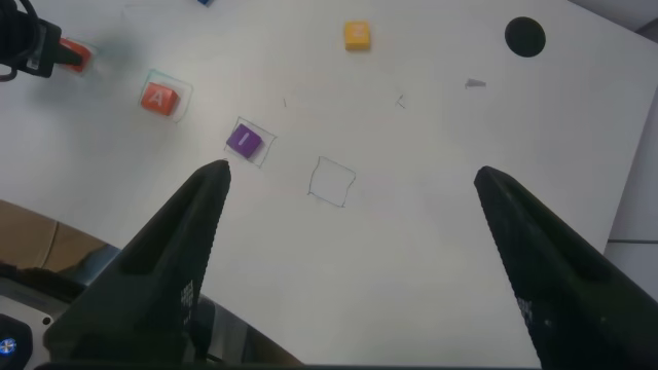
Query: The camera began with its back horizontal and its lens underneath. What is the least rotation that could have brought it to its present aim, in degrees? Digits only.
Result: 9
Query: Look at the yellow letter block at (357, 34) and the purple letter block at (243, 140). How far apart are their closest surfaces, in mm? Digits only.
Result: 161
